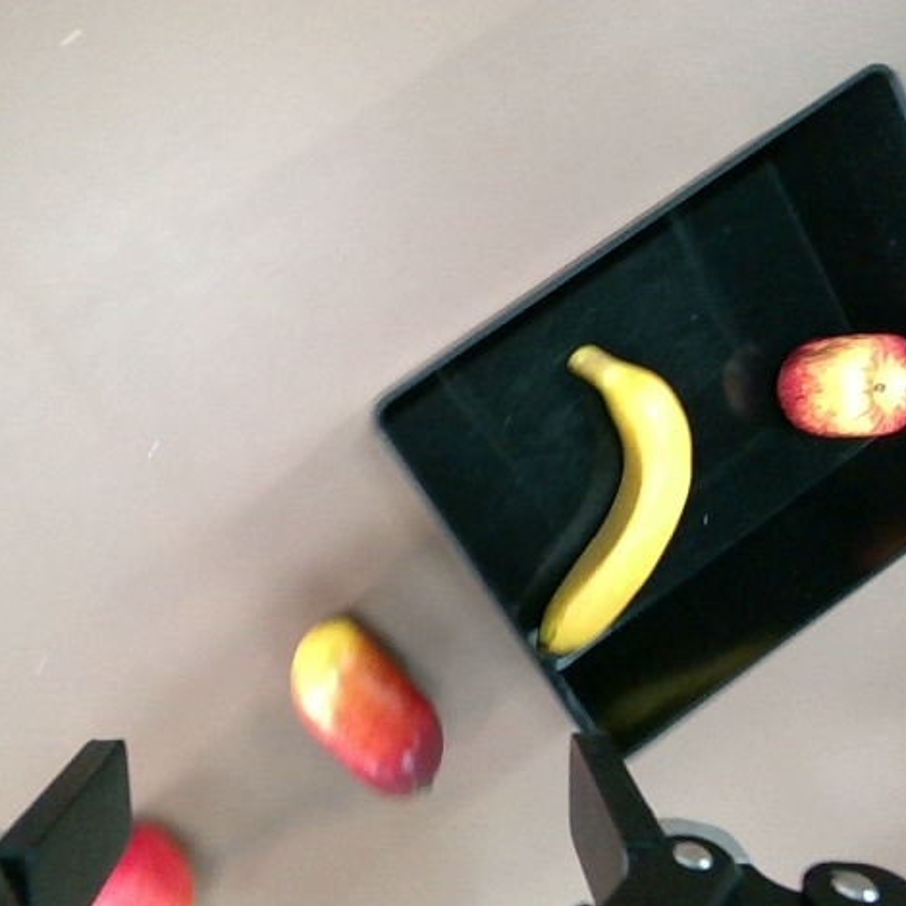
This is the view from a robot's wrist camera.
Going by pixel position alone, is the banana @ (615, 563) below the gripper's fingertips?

no

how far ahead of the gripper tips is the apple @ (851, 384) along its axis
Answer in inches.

11.1

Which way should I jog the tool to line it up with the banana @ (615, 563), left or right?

right

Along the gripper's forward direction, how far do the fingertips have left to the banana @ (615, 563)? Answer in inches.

11.8

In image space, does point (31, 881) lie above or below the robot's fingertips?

below

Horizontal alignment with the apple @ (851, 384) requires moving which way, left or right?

right

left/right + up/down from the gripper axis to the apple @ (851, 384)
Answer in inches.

10.8 right, then 3.5 up

